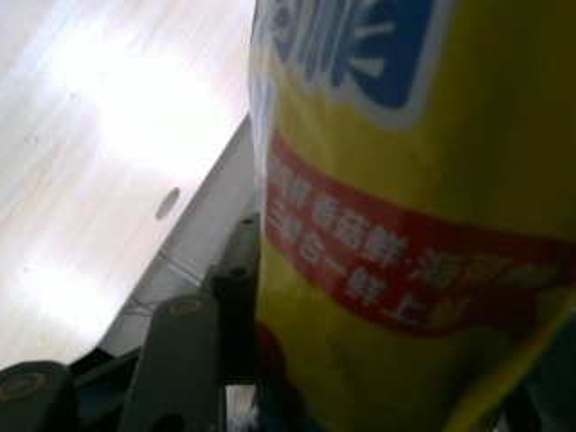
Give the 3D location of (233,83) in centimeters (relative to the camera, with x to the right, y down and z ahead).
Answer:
(-6.8, -16.6, 49.3)

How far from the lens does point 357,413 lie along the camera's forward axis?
0.198 ft

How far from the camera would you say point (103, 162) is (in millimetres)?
333

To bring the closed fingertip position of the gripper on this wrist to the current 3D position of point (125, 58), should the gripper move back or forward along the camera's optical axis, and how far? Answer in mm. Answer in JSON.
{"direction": "forward", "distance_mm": 162}

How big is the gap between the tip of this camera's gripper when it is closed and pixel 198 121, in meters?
0.394

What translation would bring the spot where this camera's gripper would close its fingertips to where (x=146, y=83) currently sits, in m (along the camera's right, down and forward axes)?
(-0.127, -0.113, 0.208)

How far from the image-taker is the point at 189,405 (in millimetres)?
54

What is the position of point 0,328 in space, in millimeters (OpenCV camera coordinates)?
(-249, 98, 347)

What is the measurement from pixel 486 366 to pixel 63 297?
45.9 cm

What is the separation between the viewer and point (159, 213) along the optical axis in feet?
1.771

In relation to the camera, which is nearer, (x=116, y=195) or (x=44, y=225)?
(x=44, y=225)

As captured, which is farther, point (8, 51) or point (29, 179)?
point (29, 179)

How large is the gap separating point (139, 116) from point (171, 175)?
161 millimetres

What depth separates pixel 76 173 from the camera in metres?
0.308

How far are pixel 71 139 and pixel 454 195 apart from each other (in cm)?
29.1

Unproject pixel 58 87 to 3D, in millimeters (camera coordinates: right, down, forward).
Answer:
(-136, -76, 236)

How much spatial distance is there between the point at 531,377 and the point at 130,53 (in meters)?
0.297

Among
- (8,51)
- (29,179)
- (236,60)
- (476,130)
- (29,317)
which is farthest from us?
(236,60)

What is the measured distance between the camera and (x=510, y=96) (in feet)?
0.133

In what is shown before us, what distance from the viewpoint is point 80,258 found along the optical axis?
40.4 cm

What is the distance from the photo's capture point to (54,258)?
35.7 centimetres

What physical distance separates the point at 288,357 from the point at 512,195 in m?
0.042

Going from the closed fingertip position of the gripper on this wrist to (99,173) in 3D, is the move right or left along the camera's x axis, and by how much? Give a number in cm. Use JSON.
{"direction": "left", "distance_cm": 17.3}

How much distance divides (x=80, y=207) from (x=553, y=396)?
0.364 metres

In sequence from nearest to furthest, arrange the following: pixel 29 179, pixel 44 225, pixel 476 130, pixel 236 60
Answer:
1. pixel 476 130
2. pixel 29 179
3. pixel 44 225
4. pixel 236 60

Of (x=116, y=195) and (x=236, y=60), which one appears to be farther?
(x=236, y=60)

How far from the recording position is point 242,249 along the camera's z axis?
93 mm
